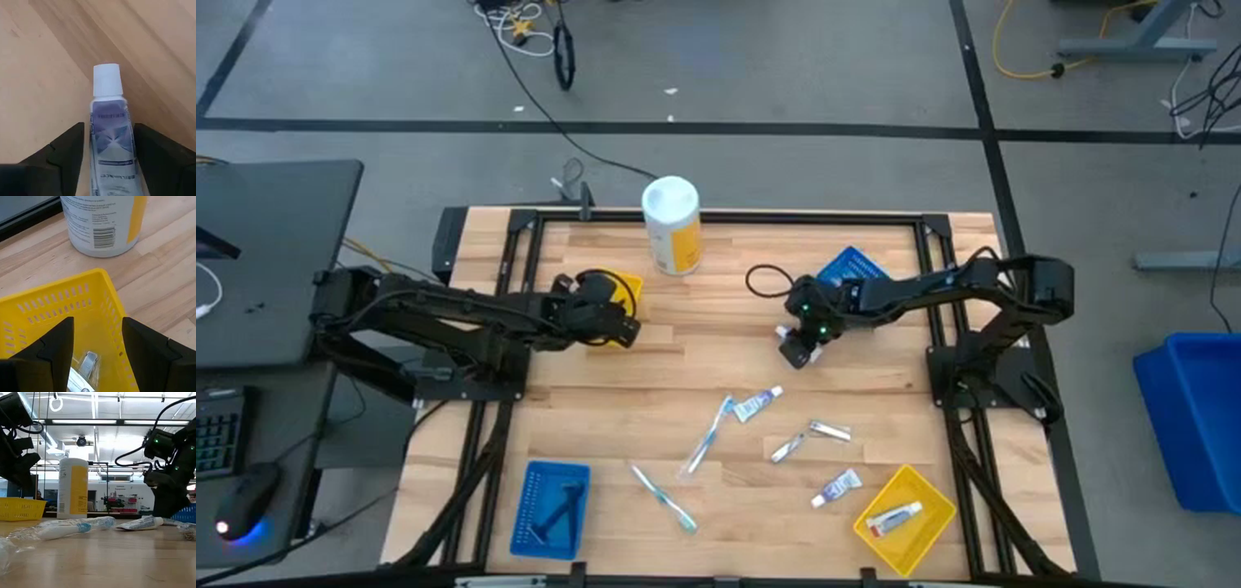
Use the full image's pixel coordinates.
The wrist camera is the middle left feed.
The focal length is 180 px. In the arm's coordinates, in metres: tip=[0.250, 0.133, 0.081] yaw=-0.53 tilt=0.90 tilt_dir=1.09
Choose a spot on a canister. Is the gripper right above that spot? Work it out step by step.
Canister: pixel (103, 223)
Spot straight below the gripper: (99, 356)
Error right in the picture: about 0.011 m
Error up in the picture: about 0.126 m
Picture right, in the arm's axes = (cos(yaw), sin(yaw)) = (cos(-0.53), sin(-0.53)) = (0.863, -0.506)
Picture up, in the arm's axes = (-sin(yaw), cos(yaw)) = (0.506, 0.863)
Move = error right * picture right + error up * picture up = 0.011 * (0.863, -0.506) + 0.126 * (0.506, 0.863) = (0.073, 0.103) m
New position = tip + move = (0.250, 0.133) + (0.073, 0.103) = (0.323, 0.236) m
Distance to move = sqrt(0.073^2 + 0.103^2) = 0.126 m
Lined up (within 0.02 m)? 0.126 >= 0.02, so no
